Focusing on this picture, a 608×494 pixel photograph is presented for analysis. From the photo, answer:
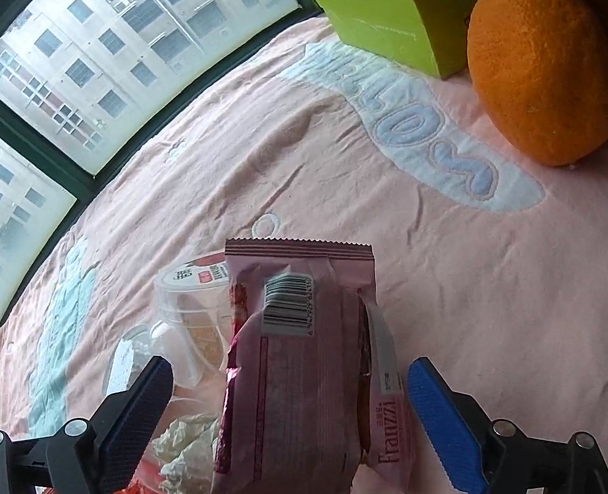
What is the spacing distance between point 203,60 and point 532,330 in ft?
2.151

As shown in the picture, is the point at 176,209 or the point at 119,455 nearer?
the point at 119,455

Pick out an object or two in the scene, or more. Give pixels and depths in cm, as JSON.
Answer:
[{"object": "pink snack wrapper", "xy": [297, 380], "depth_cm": 11.8}, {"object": "pink towel", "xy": [524, 301], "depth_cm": 13.6}]

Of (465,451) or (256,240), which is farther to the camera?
(256,240)

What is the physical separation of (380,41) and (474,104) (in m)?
0.143

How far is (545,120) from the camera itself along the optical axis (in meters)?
0.128

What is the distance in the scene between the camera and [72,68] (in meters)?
0.413

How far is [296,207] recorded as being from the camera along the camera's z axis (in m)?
0.250

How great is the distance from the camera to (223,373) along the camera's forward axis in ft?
0.523

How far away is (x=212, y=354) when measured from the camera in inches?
6.14

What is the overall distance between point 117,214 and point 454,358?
47.3 cm

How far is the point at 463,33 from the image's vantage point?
21.4cm

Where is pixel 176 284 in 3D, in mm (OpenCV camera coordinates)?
(-69, 20, 166)

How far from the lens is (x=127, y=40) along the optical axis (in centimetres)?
44.1

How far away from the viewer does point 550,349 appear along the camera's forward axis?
0.383 feet

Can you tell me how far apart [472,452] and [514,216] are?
0.483 ft

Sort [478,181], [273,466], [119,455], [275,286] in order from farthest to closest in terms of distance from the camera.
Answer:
1. [478,181]
2. [275,286]
3. [273,466]
4. [119,455]

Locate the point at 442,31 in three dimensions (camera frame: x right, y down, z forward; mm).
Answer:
(118, -184, 211)
